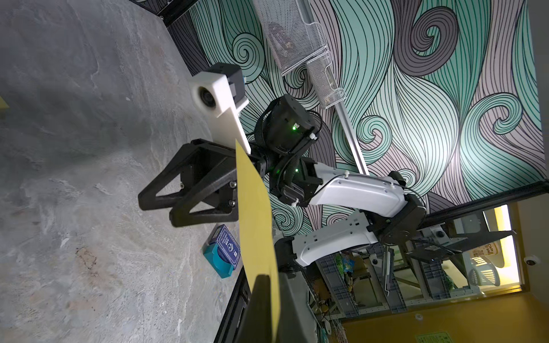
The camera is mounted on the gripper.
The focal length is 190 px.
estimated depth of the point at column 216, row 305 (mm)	400
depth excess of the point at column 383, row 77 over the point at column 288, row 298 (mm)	549
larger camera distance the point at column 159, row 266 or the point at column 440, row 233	point at column 440, row 233
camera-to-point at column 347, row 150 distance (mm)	722
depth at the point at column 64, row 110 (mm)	282
